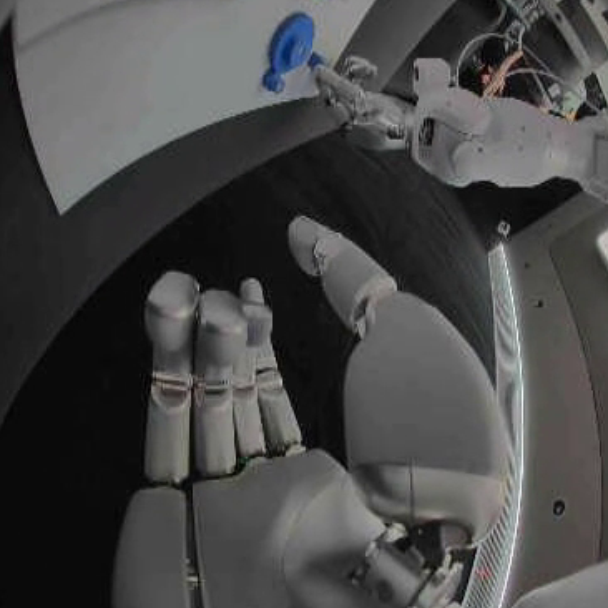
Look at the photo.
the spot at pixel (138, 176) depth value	17.1 cm
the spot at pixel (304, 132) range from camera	44.9 cm
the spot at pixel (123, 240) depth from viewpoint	20.3 cm
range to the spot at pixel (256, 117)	27.2 cm
